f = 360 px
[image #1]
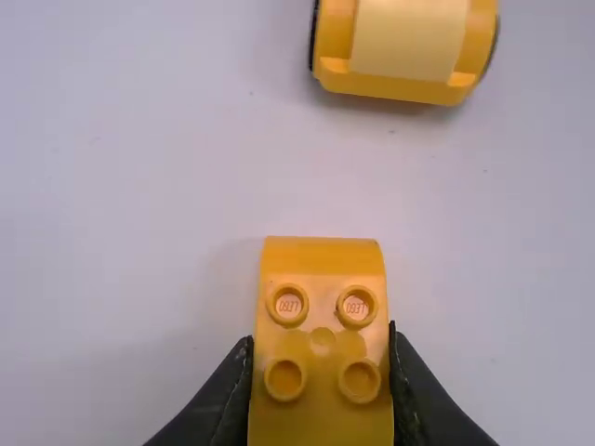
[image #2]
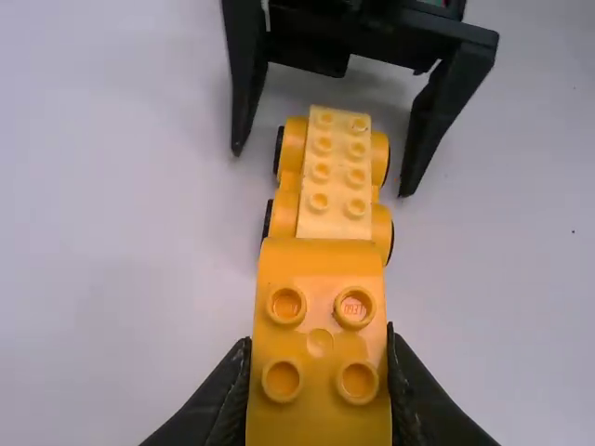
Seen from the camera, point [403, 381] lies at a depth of 2.7 in.
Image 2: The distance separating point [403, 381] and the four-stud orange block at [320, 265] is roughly 1.4 in.
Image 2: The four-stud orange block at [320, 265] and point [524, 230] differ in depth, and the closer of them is the four-stud orange block at [320, 265].
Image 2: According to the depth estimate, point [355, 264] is 3.7 in from the camera.
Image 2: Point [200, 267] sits 6.9 in from the camera.
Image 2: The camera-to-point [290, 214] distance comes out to 6.2 in.
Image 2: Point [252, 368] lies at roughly 3.3 in from the camera.
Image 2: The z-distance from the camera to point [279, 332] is 3.4 in.
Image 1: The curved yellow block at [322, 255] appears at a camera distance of 3.7 in.
